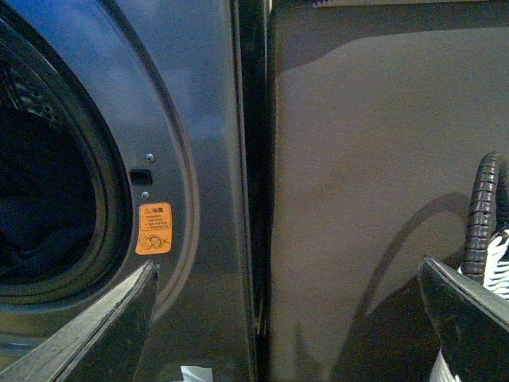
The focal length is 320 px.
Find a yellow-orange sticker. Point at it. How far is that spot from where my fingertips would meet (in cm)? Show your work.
Where the fingertips would meet: pixel (279, 265), depth ≈ 10.0 cm
Yellow-orange sticker: pixel (155, 228), depth ≈ 30.4 cm
Forward = object depth − fingertip depth = 30.4 − 10.0 = 20.4 cm
Right of the fingertips ≈ -10.3 cm
Down from the fingertips ≈ 0.9 cm
Distance = √(forward² + right² + down²) = √(20.4² + (-10.3)² + 0.9²) = 22.9 cm
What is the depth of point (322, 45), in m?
0.229
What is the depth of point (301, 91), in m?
0.245
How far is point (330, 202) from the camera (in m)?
0.289
